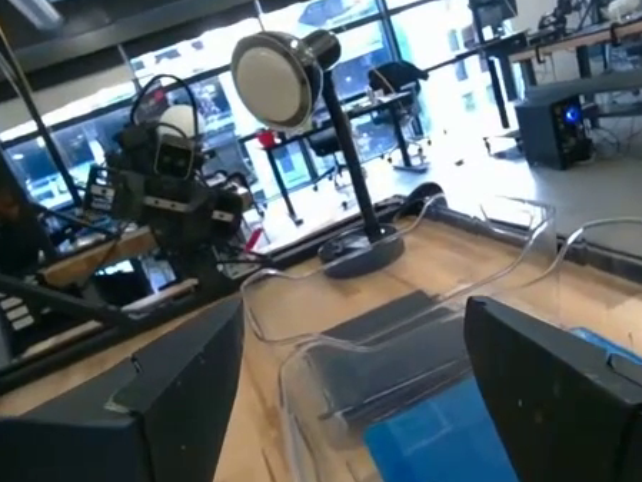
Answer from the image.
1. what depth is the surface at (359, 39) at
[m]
4.412 m.
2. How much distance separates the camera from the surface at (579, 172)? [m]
3.439 m.
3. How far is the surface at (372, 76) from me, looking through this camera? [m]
4.300 m.
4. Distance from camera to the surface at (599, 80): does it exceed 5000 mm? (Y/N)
N.
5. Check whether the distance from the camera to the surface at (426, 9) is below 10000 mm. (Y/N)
Y.
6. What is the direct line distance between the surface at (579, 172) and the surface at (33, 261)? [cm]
350.9 cm.
